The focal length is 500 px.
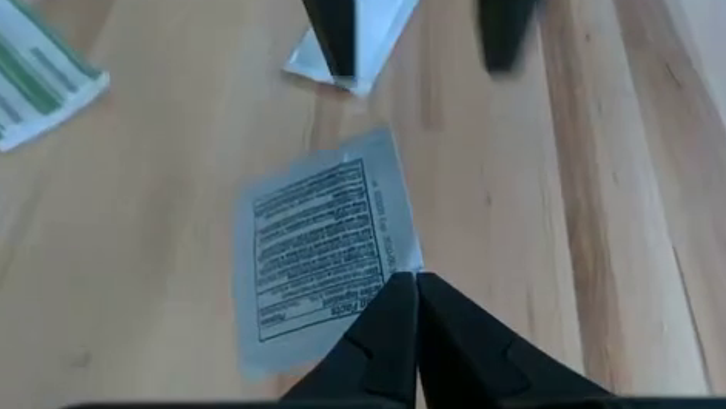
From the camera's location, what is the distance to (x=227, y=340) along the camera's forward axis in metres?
0.143

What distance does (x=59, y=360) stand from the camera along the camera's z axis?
5.20 inches

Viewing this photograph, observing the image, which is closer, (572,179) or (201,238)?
(201,238)

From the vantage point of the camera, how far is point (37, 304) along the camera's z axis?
0.138 meters

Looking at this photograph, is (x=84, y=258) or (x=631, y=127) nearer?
(x=84, y=258)

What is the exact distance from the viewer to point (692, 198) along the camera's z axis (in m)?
0.201

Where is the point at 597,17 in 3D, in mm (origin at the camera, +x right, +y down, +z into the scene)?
(118, -94, 248)

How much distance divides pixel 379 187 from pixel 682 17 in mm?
235

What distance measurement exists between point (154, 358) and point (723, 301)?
19.5 cm

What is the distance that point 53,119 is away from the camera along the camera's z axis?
0.165 m

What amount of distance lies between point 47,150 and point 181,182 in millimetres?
43

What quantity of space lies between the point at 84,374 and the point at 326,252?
0.239 feet

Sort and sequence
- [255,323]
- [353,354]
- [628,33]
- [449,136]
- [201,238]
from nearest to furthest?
1. [353,354]
2. [255,323]
3. [201,238]
4. [449,136]
5. [628,33]

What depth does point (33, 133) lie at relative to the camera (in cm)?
16.1

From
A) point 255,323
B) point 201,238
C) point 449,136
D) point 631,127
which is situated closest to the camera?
point 255,323

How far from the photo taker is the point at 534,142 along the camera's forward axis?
7.87 inches

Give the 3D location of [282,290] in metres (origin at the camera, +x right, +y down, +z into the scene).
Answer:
(-0.020, 0.022, 0.125)

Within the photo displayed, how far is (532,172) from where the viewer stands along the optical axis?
0.192 metres

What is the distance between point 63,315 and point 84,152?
0.054m

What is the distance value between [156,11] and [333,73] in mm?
122

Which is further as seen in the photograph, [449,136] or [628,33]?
[628,33]

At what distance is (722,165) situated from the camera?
0.700 ft

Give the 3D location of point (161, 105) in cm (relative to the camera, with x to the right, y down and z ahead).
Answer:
(-7.1, -3.5, 17.6)
